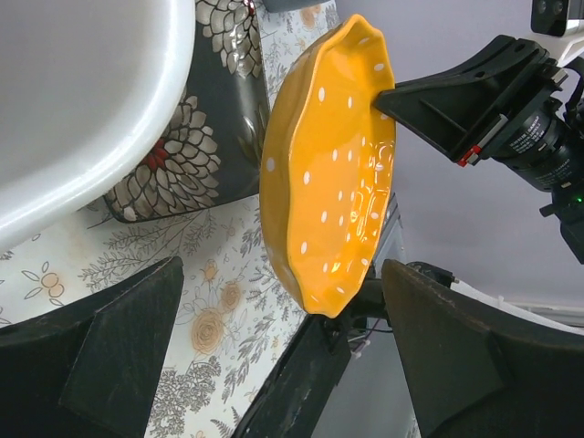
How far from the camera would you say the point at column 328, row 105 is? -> 21.9 cm
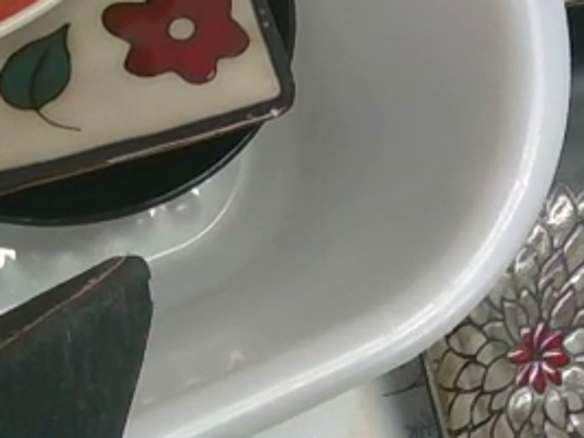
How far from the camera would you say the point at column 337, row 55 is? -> 28.9 cm
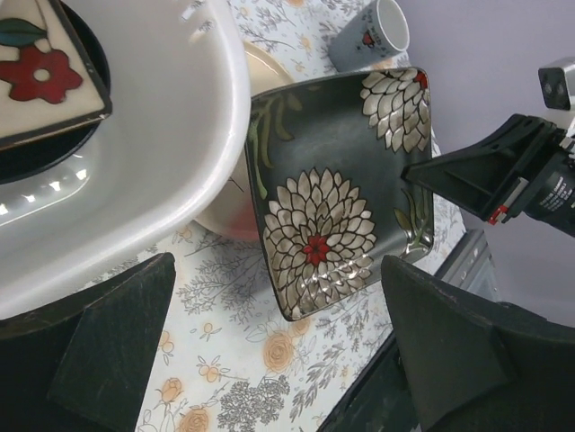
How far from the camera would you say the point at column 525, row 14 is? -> 52.6 cm
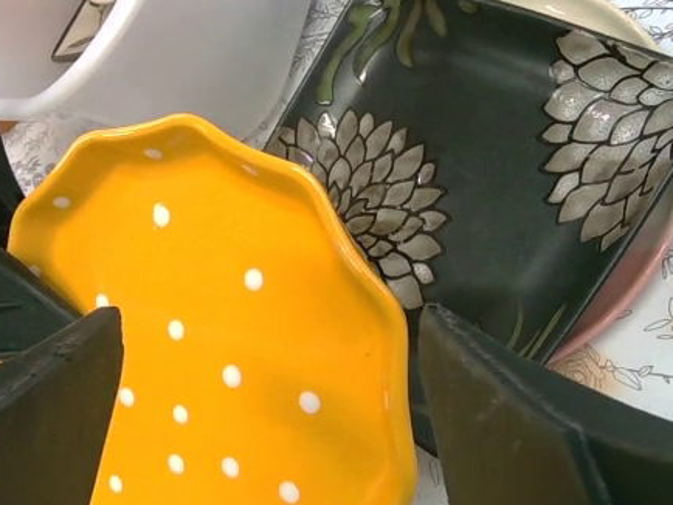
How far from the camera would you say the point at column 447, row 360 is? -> 12.7 cm
